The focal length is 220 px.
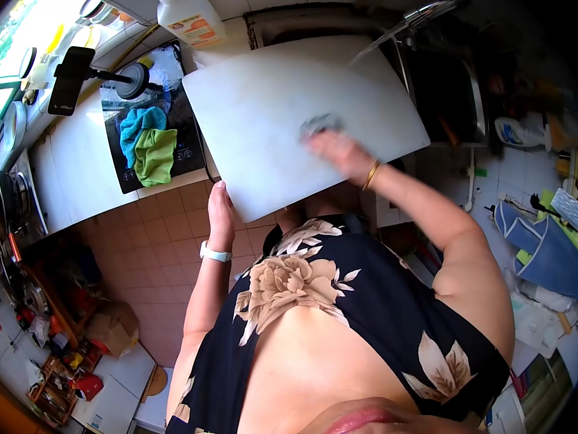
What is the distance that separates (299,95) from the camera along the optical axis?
1.455 ft

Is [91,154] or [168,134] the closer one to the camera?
[168,134]

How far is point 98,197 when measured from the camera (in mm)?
573

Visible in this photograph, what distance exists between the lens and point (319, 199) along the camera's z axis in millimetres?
1235

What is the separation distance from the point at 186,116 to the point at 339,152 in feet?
1.22

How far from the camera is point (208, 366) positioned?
21.3 cm

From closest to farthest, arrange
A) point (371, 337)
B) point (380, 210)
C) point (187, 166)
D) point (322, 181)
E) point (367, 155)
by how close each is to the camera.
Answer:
1. point (371, 337)
2. point (367, 155)
3. point (322, 181)
4. point (187, 166)
5. point (380, 210)

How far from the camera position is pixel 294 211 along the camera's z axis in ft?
4.64

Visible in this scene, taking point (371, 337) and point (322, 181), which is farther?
point (322, 181)

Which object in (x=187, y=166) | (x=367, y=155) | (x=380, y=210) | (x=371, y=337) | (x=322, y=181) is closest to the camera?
(x=371, y=337)

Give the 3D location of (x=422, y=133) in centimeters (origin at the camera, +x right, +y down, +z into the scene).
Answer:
(38.0, -23.9, 51.3)

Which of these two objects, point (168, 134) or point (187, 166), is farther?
point (187, 166)

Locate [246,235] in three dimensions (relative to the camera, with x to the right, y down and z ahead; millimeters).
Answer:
(-296, 126, 1511)

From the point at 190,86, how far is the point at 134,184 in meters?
0.32

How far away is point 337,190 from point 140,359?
2.74 m

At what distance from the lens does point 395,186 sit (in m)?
0.39

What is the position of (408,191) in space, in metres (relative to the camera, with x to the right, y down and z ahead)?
(0.225, -0.050, 0.374)

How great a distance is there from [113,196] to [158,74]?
426mm

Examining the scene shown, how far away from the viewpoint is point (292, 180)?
453 millimetres

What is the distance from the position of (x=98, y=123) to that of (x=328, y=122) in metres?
0.76

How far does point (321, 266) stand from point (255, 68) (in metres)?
0.46

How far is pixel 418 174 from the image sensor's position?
4.212ft

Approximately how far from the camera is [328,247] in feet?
1.06
